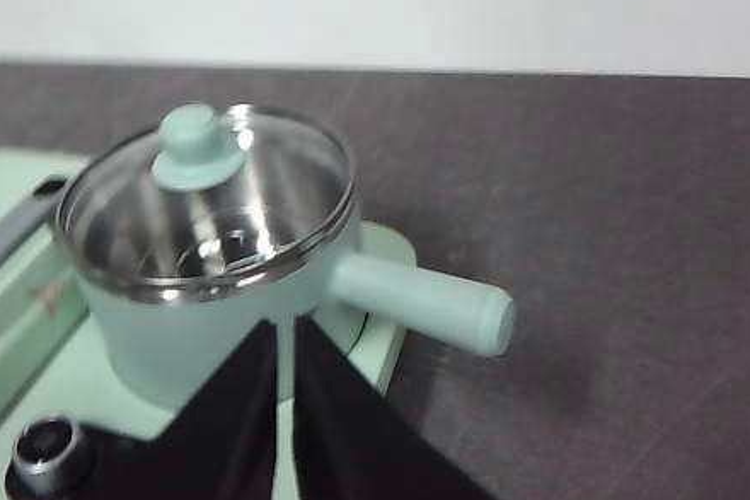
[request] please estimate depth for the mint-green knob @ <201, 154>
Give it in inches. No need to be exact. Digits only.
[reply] 15
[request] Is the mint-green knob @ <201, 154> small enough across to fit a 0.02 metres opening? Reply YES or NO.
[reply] NO.
